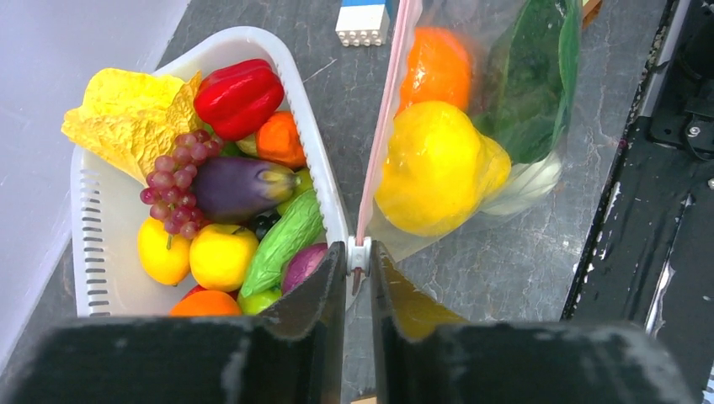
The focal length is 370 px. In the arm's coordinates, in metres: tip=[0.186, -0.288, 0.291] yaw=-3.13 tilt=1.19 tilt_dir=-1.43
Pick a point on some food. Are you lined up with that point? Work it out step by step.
Food: pixel (242, 93)
Spot straight below the gripper: (439, 285)
Gap right in the picture ≈ -0.171 m
Gap up in the picture ≈ 0.192 m
Picture right, in the arm's axes = (cos(yaw), sin(yaw)) = (cos(-3.13), sin(-3.13)) = (-1.000, -0.012)
Picture up, in the arm's axes = (-sin(yaw), cos(yaw)) = (0.012, -1.000)
Move = gap right · picture right + gap up · picture up = -0.171 · (-1.000, -0.012) + 0.192 · (0.012, -1.000) = (0.173, -0.190) m
Goal = tip + move = (0.186, -0.288) + (0.173, -0.190) = (0.359, -0.478) m
Distance to move = √(0.173² + (-0.190)²) = 0.257 m
Lined up (within 0.02 m)? 0.257 ≥ 0.02, so no
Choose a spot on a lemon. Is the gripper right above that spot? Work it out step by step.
Lemon: pixel (164, 261)
Spot straight below the gripper: (439, 285)
Gap right in the picture ≈ -0.286 m
Gap up in the picture ≈ 0.028 m
Picture right, in the arm's axes = (cos(yaw), sin(yaw)) = (cos(-3.13), sin(-3.13)) = (-1.000, -0.012)
Picture up, in the arm's axes = (-sin(yaw), cos(yaw)) = (0.012, -1.000)
Move = gap right · picture right + gap up · picture up = -0.286 · (-1.000, -0.012) + 0.028 · (0.012, -1.000) = (0.286, -0.025) m
Goal = tip + move = (0.186, -0.288) + (0.286, -0.025) = (0.472, -0.313) m
Distance to move = √(0.286² + (-0.025)²) = 0.287 m
Lined up (within 0.02 m)? 0.287 ≥ 0.02, so no
